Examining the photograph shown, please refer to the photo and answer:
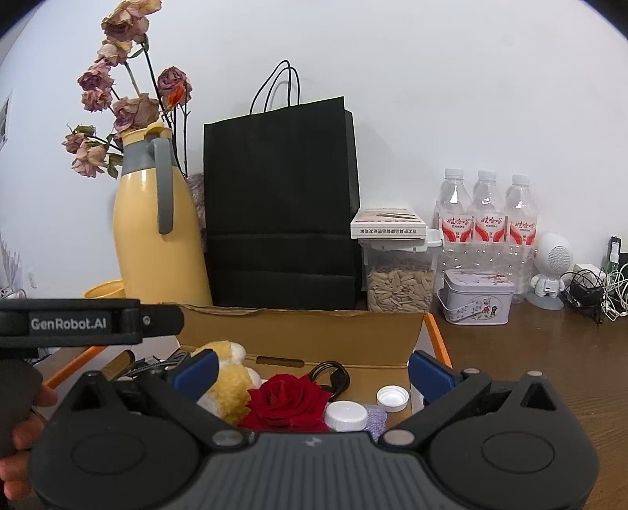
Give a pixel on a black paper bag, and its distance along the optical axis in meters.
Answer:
(281, 204), 0.433 meters

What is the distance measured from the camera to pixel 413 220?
0.367m

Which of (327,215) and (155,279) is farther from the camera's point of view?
(327,215)

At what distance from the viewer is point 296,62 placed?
441 millimetres

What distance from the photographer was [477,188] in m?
0.429

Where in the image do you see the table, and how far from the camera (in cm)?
(550, 353), 28.5 cm

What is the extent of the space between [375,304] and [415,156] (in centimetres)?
27.0

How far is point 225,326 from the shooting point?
0.336m

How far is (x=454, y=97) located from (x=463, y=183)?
16.2 cm

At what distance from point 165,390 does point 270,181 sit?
15.81 inches

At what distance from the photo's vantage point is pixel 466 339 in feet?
1.154

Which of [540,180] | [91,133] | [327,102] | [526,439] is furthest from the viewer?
[91,133]

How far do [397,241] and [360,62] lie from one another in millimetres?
352

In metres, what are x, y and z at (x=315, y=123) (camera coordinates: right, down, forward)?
(0.002, -0.229, 0.373)

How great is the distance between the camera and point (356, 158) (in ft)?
1.452

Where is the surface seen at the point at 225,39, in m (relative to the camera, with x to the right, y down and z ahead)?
(-0.195, -0.530, 0.445)

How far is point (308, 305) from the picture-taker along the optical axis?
46.5 cm

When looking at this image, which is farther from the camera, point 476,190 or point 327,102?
point 476,190

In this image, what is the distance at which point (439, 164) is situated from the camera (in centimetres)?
45.0
